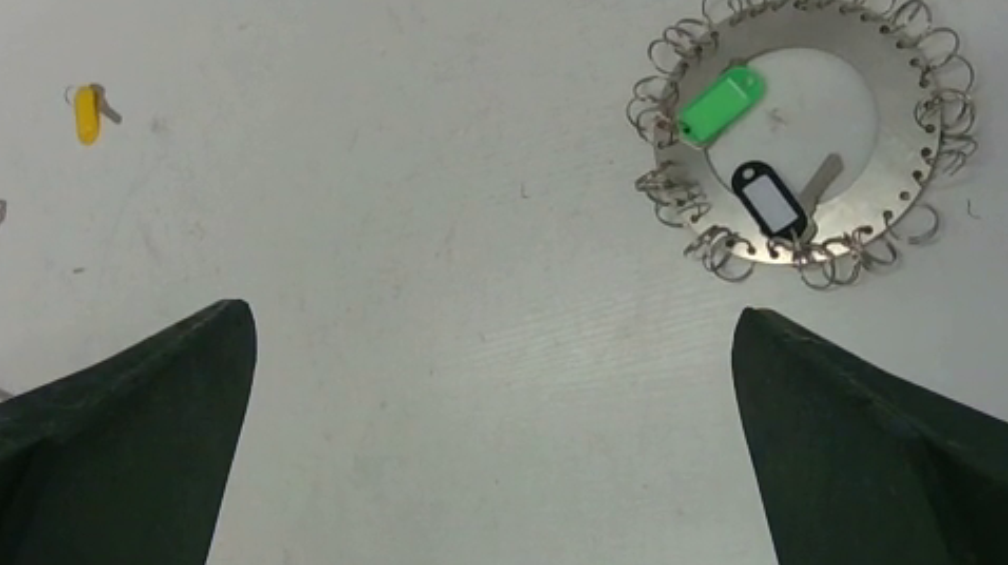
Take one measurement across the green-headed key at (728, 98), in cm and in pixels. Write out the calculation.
Actual size ≈ 4.8 cm
Edge pixels: (686, 134), (759, 73)
Size in the image = sqrt((759 - 686)^2 + (134 - 73)^2) = 95 px
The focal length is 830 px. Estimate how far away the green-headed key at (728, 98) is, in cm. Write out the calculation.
Depth = focal length * actual size / size in the image = 830 * 4.8 / 95 = 41.9 cm
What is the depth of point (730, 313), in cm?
41.7
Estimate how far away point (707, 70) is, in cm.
44.6
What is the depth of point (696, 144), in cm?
43.7
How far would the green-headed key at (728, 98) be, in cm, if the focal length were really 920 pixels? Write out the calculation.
Depth = focal length * actual size / size in the image = 920 * 4.8 / 95 = 46.5 cm
